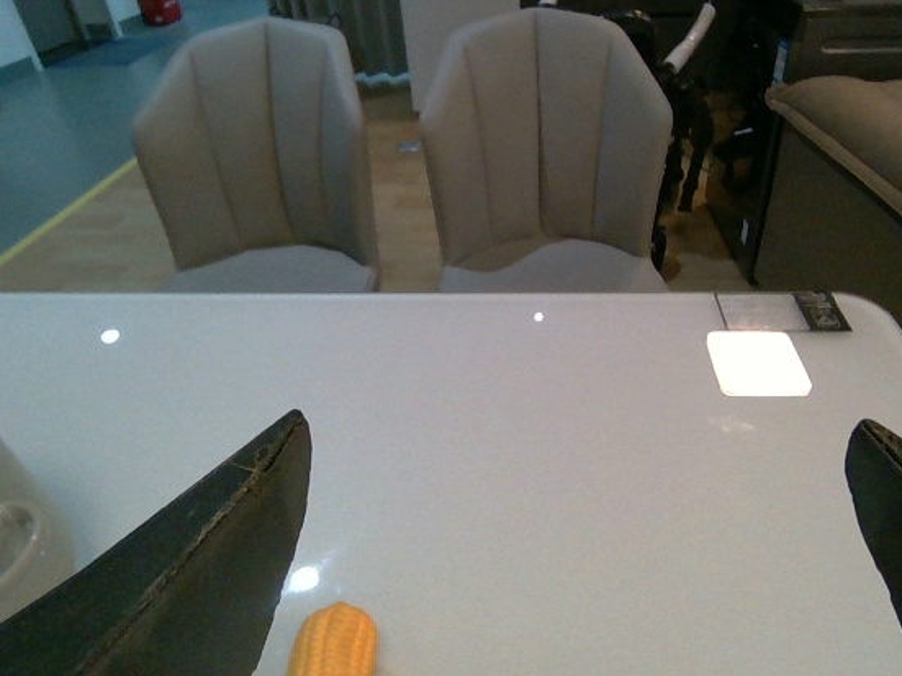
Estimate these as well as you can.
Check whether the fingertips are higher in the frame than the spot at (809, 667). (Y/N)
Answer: Y
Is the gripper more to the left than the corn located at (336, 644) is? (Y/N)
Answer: N
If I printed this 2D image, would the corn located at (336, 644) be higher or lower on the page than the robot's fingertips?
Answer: lower
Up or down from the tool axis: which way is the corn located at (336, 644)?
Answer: down
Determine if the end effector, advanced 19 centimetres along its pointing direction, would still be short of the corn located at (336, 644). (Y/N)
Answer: N
